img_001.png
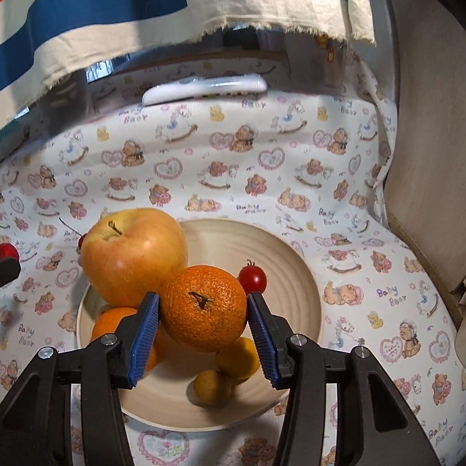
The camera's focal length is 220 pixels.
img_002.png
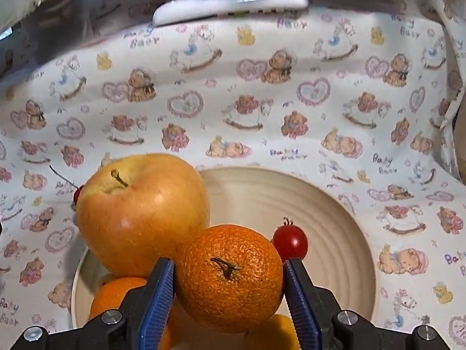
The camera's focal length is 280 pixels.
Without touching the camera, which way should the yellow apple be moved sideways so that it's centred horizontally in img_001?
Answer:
Right
